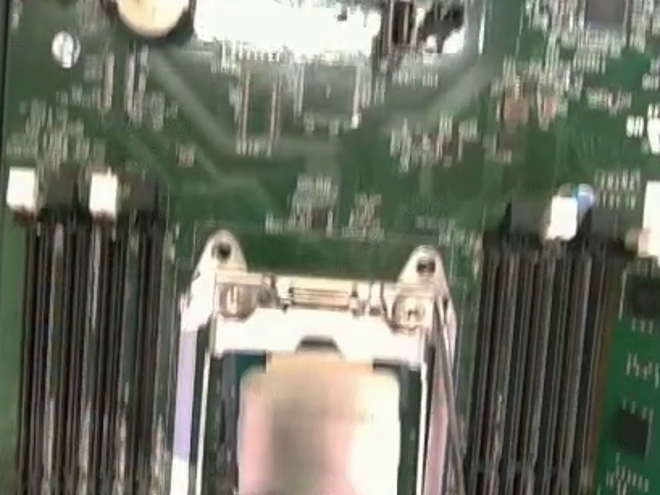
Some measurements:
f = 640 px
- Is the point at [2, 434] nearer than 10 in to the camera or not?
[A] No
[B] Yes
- [B]
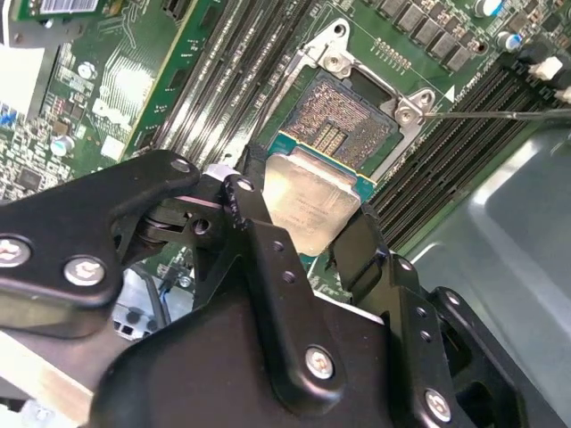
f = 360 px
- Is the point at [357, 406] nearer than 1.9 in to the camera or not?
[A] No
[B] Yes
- [A]
